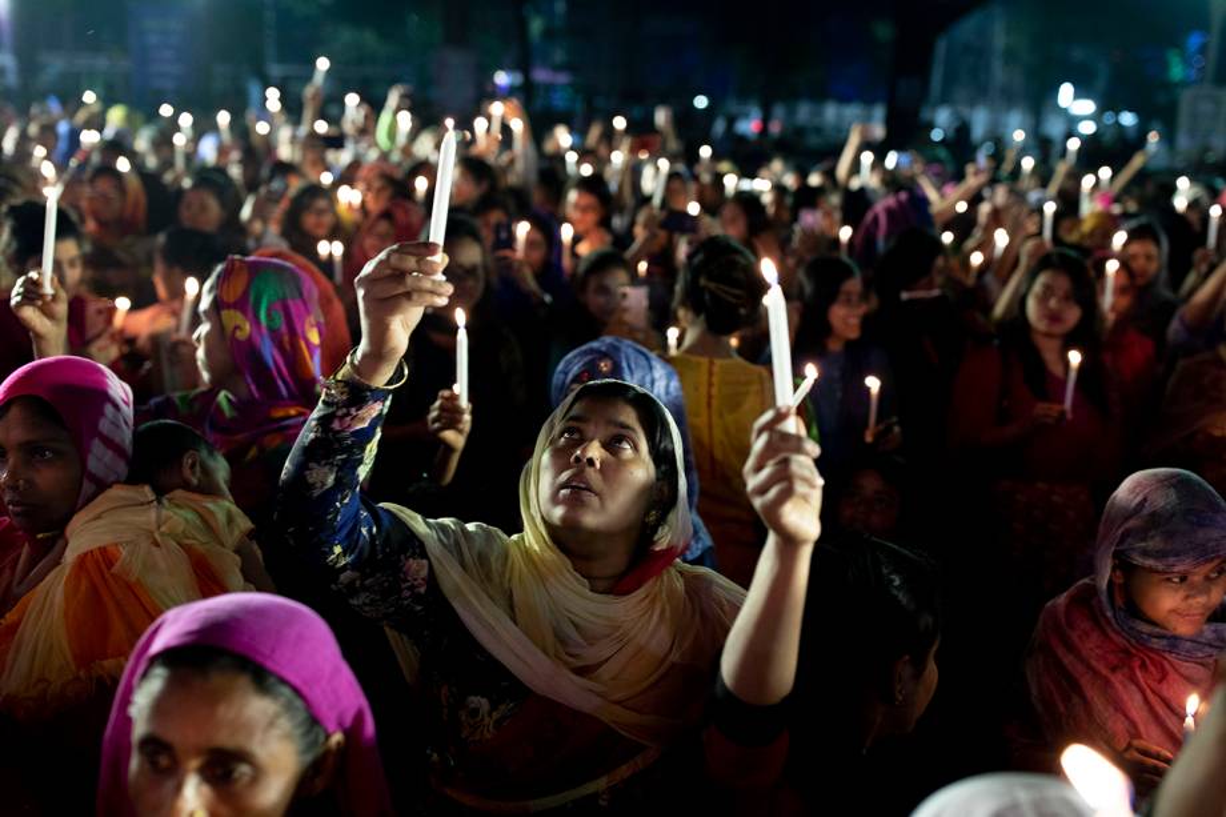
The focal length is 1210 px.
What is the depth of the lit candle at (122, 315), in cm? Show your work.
Endpoints: (127, 296), (114, 329)
True size ~ 12.1 cm
Size in pixels = sqrt((127 - 114)**2 + (329 - 296)**2) = 35 px
Depth = focal length * true size / size in pixels = 1210 * 12.1 / 35 = 418.3 cm
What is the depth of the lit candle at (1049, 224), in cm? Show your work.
Endpoints: (1051, 200), (1045, 243)
True size ~ 22.1 cm
Size in pixels = sqrt((1051 - 1045)**2 + (243 - 200)**2) = 43 px
Depth = focal length * true size / size in pixels = 1210 * 22.1 / 43 = 621.9 cm
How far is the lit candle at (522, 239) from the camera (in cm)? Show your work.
Endpoints: (524, 220), (516, 257)
True size ~ 18.5 cm
Size in pixels = sqrt((524 - 516)**2 + (257 - 220)**2) = 38 px
Depth = focal length * true size / size in pixels = 1210 * 18.5 / 38 = 589.1 cm
